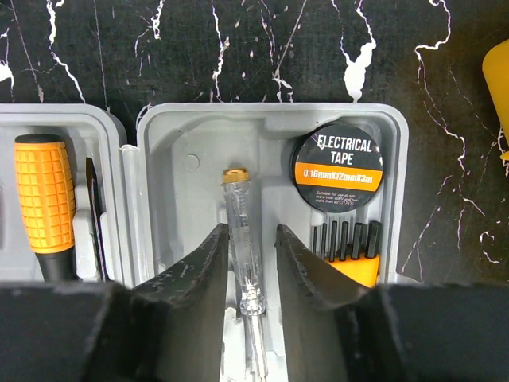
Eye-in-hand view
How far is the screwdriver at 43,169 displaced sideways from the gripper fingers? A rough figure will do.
left by 95 mm
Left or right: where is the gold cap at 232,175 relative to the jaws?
left
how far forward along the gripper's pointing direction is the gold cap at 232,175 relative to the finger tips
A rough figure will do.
24 mm
